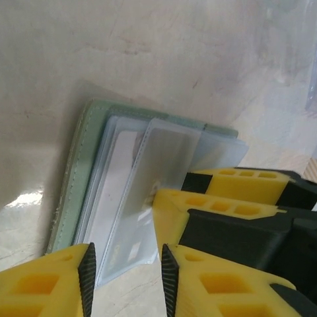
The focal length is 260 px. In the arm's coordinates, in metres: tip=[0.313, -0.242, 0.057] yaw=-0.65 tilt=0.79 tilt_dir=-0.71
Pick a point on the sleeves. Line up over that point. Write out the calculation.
Sleeves: at (170, 159)
Where the gripper would land: (77, 217)
Error right in the picture ≈ 0.067 m
Error up in the picture ≈ 0.003 m
Picture right, in the arm's axes = (cos(yaw), sin(yaw)) = (cos(-0.65), sin(-0.65)) = (0.796, -0.605)
Picture up, in the arm's axes = (-sin(yaw), cos(yaw)) = (0.605, 0.796)
Move = error right × picture right + error up × picture up = 0.067 × (0.796, -0.605) + 0.003 × (0.605, 0.796) = (0.055, -0.038) m
Target = tip + move = (0.313, -0.242) + (0.055, -0.038) = (0.368, -0.280) m
Distance to move = √(0.055² + (-0.038)²) = 0.067 m
Lined up already (within 0.02 m)? 0.067 ≥ 0.02, so no
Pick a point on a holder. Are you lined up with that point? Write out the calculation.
Holder: at (81, 152)
Where the gripper would land: (77, 217)
Error right in the picture ≈ 0.006 m
Error up in the picture ≈ 0.030 m
Picture right, in the arm's axes = (cos(yaw), sin(yaw)) = (cos(-0.65), sin(-0.65)) = (0.796, -0.605)
Picture up, in the arm's axes = (-sin(yaw), cos(yaw)) = (0.605, 0.796)
Move = error right × picture right + error up × picture up = 0.006 × (0.796, -0.605) + 0.030 × (0.605, 0.796) = (0.023, 0.020) m
Target = tip + move = (0.313, -0.242) + (0.023, 0.020) = (0.336, -0.222) m
Distance to move = √(0.023² + 0.020²) = 0.030 m
Lined up (within 0.02 m)? 0.030 ≥ 0.02, so no
